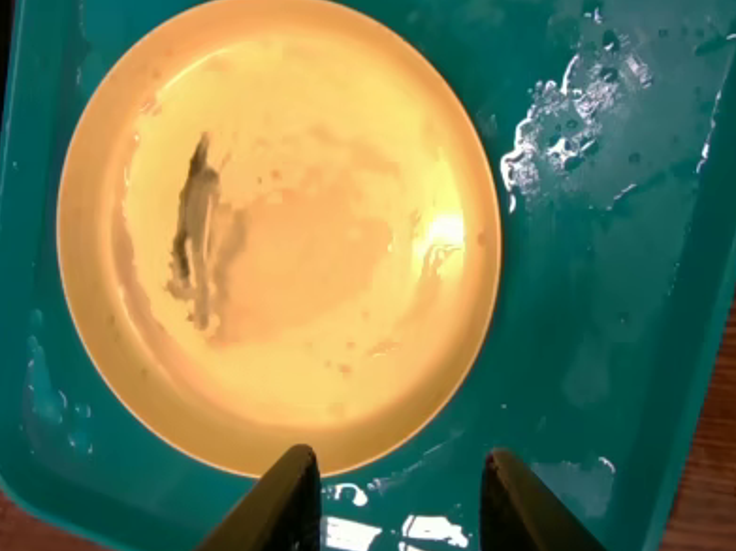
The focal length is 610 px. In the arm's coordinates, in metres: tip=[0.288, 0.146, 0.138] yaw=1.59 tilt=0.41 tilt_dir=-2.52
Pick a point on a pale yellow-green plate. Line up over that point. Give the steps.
Pale yellow-green plate: pixel (300, 343)
Spot straight below the gripper: (485, 321)
Offset right in the picture ≈ -0.076 m
Offset up in the picture ≈ -0.015 m
Picture right, in the arm's axes = (cos(yaw), sin(yaw)) = (cos(1.59), sin(1.59)) = (-0.019, 1.000)
Picture up, in the arm's axes = (-sin(yaw), cos(yaw)) = (-1.000, -0.019)
Move = offset right * picture right + offset up * picture up = -0.076 * (-0.019, 1.000) + (-0.015) * (-1.000, -0.019) = (0.016, -0.076) m
New position = tip + move = (0.288, 0.146) + (0.016, -0.076) = (0.304, 0.070) m
Distance to move = sqrt(0.016^2 + (-0.076)^2) = 0.078 m
Lined up to begin with (within 0.02 m)? 0.078 >= 0.02, so no
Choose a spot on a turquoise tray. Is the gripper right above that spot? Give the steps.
Turquoise tray: pixel (610, 32)
Spot straight below the gripper: (485, 321)
Offset right in the picture ≈ 0.041 m
Offset up in the picture ≈ 0.103 m
Picture right, in the arm's axes = (cos(yaw), sin(yaw)) = (cos(1.59), sin(1.59)) = (-0.019, 1.000)
Picture up, in the arm's axes = (-sin(yaw), cos(yaw)) = (-1.000, -0.019)
Move = offset right * picture right + offset up * picture up = 0.041 * (-0.019, 1.000) + 0.103 * (-1.000, -0.019) = (-0.104, 0.039) m
New position = tip + move = (0.288, 0.146) + (-0.104, 0.039) = (0.184, 0.185) m
Distance to move = sqrt((-0.104)^2 + 0.039^2) = 0.111 m
Lined up (within 0.02 m)? 0.111 >= 0.02, so no
